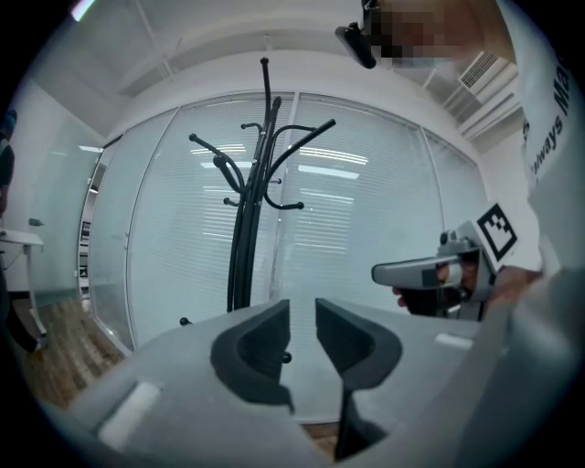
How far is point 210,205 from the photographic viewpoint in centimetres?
70.8

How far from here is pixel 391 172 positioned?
2.610ft

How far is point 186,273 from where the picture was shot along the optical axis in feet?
2.137

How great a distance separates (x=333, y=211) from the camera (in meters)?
0.731

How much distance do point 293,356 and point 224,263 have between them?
635 millimetres

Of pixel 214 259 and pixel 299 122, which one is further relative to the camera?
pixel 299 122

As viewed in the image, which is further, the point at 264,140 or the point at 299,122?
the point at 299,122

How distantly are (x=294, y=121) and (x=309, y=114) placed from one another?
0.454 feet

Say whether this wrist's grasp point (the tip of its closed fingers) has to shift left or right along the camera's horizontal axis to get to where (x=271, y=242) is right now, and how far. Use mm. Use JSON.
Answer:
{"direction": "left", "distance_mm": 131}

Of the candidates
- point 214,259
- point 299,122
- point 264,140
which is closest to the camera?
point 264,140

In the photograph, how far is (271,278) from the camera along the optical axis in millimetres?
661

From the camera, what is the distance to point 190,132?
809mm

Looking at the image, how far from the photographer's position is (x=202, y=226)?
2.264 ft

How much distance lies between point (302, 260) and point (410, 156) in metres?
1.187

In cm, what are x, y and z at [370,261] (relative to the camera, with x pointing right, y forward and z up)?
(41.2, 69.4, -16.0)

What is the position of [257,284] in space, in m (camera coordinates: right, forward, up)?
(-0.191, 0.651, -0.261)

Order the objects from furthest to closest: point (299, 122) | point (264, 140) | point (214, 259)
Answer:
point (299, 122), point (214, 259), point (264, 140)

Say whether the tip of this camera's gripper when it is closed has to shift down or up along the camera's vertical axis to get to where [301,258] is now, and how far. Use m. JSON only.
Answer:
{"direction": "down", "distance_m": 0.076}

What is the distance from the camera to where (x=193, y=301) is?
62.9cm

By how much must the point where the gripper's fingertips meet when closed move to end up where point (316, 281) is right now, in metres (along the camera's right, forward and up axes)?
(0.100, 0.567, -0.194)

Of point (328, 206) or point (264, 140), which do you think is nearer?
point (264, 140)

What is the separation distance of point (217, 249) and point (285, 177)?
21.39 inches

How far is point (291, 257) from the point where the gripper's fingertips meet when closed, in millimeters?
582

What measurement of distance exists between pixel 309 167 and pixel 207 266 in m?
0.798

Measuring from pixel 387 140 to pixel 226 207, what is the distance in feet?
4.121

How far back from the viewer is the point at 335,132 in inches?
32.21

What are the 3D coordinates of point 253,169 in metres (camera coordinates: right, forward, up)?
(-0.098, 0.300, 0.149)
